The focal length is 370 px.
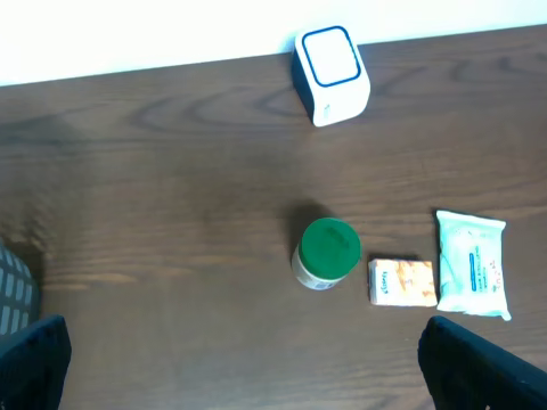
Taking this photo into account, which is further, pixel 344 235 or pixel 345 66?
pixel 345 66

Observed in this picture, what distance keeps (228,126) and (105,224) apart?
231 mm

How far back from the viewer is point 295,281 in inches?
18.86

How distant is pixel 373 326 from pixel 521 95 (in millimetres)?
467

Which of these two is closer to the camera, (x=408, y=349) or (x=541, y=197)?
(x=408, y=349)

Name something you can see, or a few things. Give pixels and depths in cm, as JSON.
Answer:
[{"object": "white blue-framed scanner", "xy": [332, 75], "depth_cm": 53.5}]

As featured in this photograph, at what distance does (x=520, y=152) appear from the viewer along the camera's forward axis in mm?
590

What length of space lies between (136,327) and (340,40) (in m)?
0.48

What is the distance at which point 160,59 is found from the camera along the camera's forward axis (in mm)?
597

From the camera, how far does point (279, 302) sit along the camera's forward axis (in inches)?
18.37

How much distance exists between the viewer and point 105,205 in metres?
0.50

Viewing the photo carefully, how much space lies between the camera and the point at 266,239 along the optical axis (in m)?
0.50

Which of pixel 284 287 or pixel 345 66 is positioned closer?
pixel 284 287

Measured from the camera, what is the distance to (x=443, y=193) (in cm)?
55.0

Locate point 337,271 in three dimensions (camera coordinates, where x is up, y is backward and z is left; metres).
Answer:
(-0.072, -0.408, -0.068)

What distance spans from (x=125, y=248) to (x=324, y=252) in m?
0.26

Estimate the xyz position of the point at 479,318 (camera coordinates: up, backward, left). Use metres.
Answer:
(-0.142, -0.482, -0.255)

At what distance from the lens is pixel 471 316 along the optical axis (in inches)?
18.98
